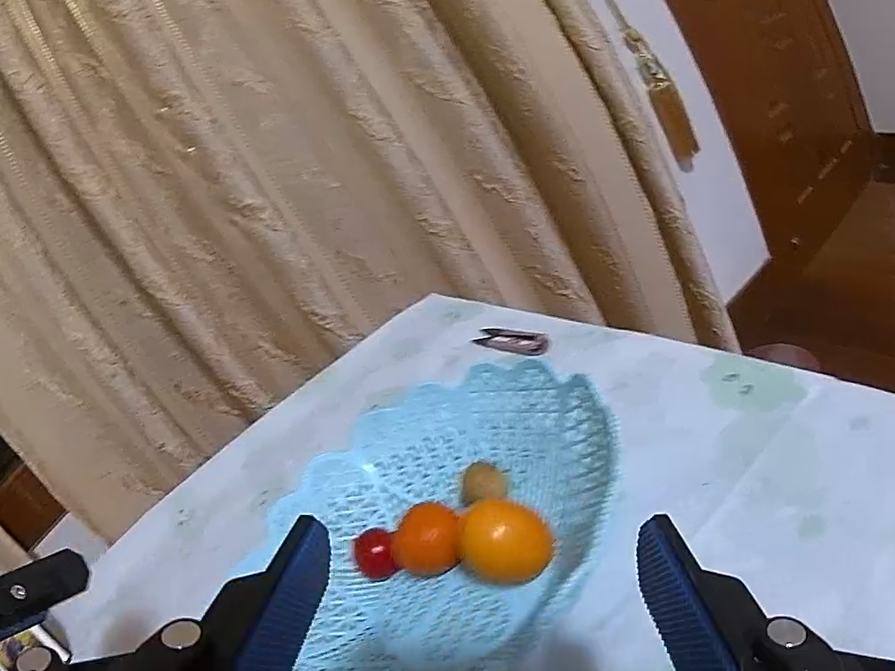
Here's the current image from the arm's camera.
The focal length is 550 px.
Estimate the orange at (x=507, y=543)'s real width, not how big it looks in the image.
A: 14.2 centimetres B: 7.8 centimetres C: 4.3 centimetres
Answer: C
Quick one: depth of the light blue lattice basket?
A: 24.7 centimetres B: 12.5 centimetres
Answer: A
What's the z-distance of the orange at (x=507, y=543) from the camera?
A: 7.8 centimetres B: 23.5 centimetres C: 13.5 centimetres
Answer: B
